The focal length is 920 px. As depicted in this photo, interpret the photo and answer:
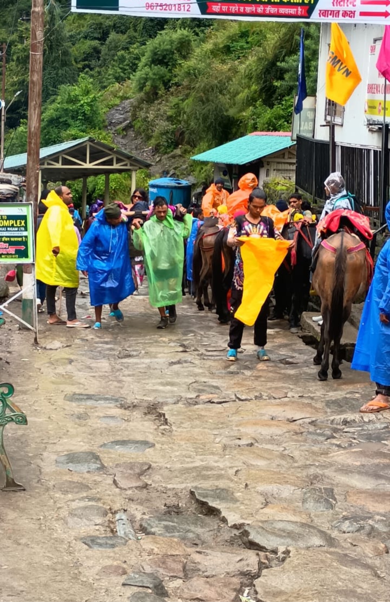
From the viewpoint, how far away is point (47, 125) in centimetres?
4750

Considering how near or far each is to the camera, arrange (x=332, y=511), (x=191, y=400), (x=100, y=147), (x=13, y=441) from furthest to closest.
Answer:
(x=100, y=147)
(x=191, y=400)
(x=13, y=441)
(x=332, y=511)

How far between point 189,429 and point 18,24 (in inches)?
2280

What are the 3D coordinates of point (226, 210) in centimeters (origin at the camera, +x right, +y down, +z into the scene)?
(49, -141, 1441)

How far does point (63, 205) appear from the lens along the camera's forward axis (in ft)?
40.9

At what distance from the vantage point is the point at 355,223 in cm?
931

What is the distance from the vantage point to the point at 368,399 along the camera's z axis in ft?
27.9

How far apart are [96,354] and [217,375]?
1718 millimetres

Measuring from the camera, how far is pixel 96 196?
41906 mm

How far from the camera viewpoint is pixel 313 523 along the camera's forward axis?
17.6 feet

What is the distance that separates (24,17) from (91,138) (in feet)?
13.6

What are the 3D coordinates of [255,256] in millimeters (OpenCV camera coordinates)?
(656, -485, 9930)

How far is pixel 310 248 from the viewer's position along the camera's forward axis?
1187 cm

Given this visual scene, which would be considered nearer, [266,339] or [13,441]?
[13,441]

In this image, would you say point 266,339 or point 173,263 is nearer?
point 266,339

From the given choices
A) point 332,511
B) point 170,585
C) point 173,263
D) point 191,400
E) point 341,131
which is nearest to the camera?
point 170,585

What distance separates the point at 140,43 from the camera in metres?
59.1

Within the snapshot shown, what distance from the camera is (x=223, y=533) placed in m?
5.27

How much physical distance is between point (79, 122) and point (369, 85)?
32377mm

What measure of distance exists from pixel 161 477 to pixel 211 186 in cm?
1121

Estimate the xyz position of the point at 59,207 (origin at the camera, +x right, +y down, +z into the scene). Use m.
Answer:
(-1.83, -1.25, 12.39)

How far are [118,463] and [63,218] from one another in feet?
21.1

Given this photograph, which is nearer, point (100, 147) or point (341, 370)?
point (341, 370)
